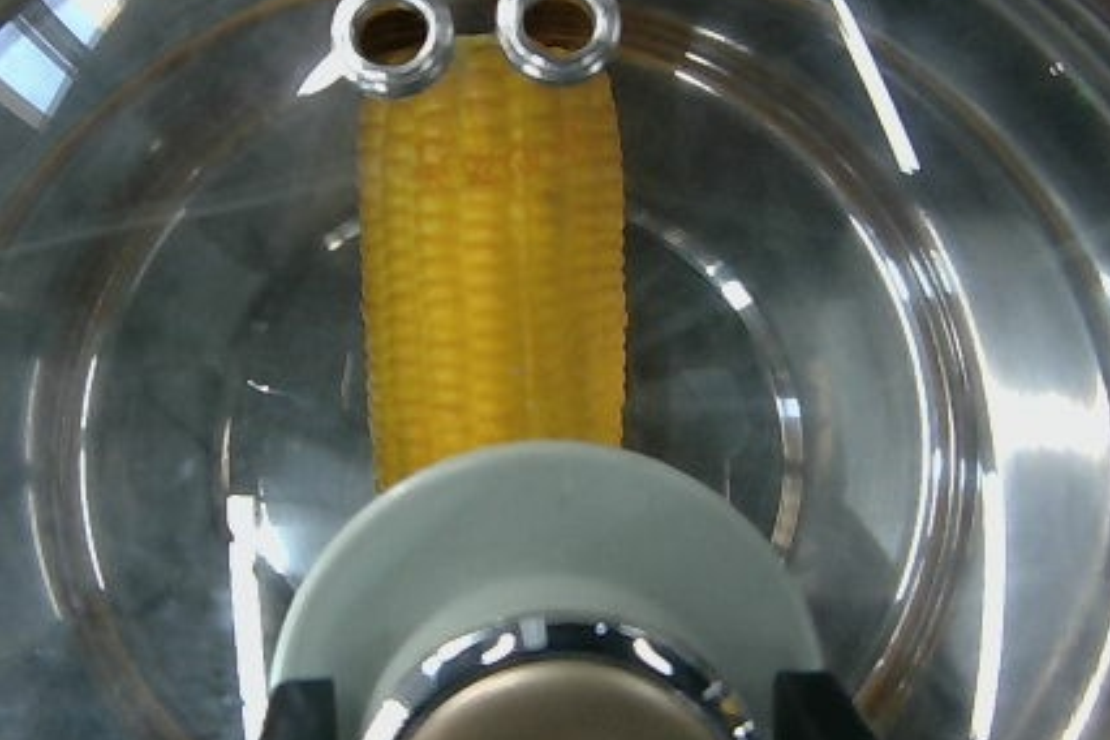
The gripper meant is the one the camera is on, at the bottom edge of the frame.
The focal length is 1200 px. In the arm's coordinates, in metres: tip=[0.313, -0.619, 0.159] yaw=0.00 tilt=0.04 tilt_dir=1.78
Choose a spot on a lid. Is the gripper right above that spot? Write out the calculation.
Lid: at (957, 293)
Spot straight below the gripper: (553, 736)
Error right in the picture: about 0.084 m
Error up in the picture: about 0.054 m
Picture right, in the arm's axes = (cos(yaw), sin(yaw)) = (cos(0.00), sin(0.00)) = (1.000, 0.000)
Picture up, in the arm's axes = (-sin(yaw), cos(yaw)) = (0.000, 1.000)
Move = error right * picture right + error up * picture up = 0.084 * (1.000, 0.000) + 0.054 * (0.000, 1.000) = (0.084, 0.054) m
New position = tip + move = (0.313, -0.619) + (0.084, 0.054) = (0.397, -0.565) m
Distance to move = sqrt(0.084^2 + 0.054^2) = 0.100 m
Lined up (within 0.02 m)? 0.100 >= 0.02, so no
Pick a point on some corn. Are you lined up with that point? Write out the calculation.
Corn: at (488, 173)
Spot straight below the gripper: (553, 736)
Error right in the picture: about -0.006 m
Error up in the picture: about 0.078 m
Picture right, in the arm's axes = (cos(yaw), sin(yaw)) = (cos(0.00), sin(0.00)) = (1.000, 0.000)
Picture up, in the arm's axes = (-sin(yaw), cos(yaw)) = (0.000, 1.000)
Move = error right * picture right + error up * picture up = -0.006 * (1.000, 0.000) + 0.078 * (0.000, 1.000) = (-0.006, 0.078) m
New position = tip + move = (0.313, -0.619) + (-0.006, 0.078) = (0.307, -0.541) m
Distance to move = sqrt((-0.006)^2 + 0.078^2) = 0.078 m
Lined up (within 0.02 m)? 0.078 >= 0.02, so no
